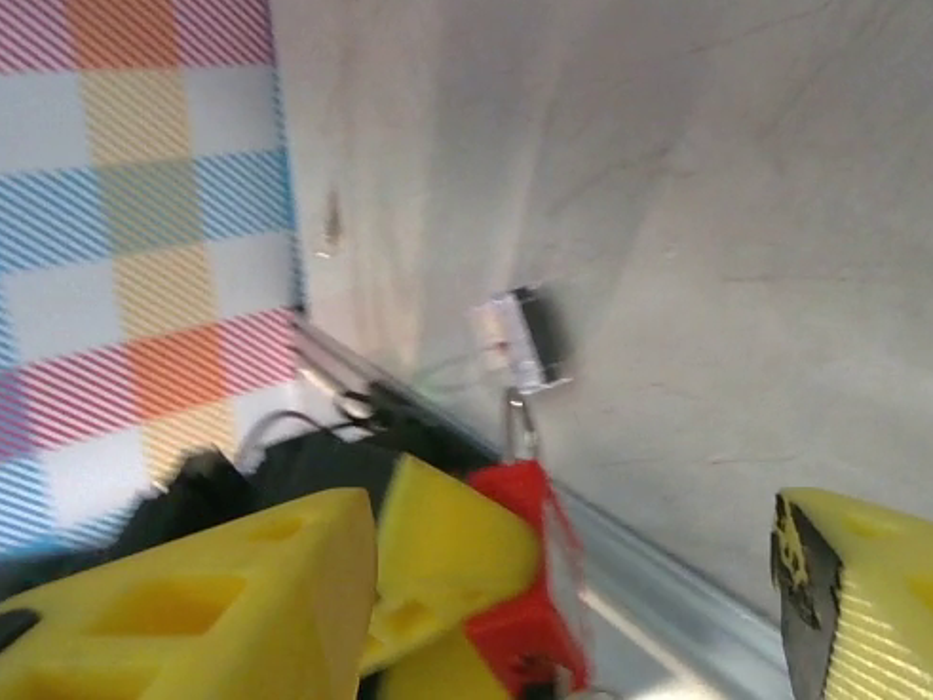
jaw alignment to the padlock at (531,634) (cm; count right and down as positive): (-1, +8)
